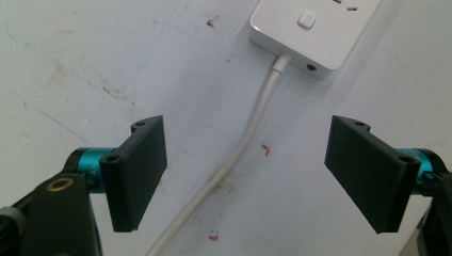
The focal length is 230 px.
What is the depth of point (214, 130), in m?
0.224
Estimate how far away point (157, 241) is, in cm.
22.3
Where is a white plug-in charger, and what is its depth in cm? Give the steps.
Position in the image: (309, 29)
Opposite edges: (251, 38), (357, 38)
Size in the image = 357 - 251 = 106 px
Real size ≈ 9.0 cm
Depth = focal length × real size / size in the image = 230 × 9.0 / 106 = 19.5 cm
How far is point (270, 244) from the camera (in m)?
0.213
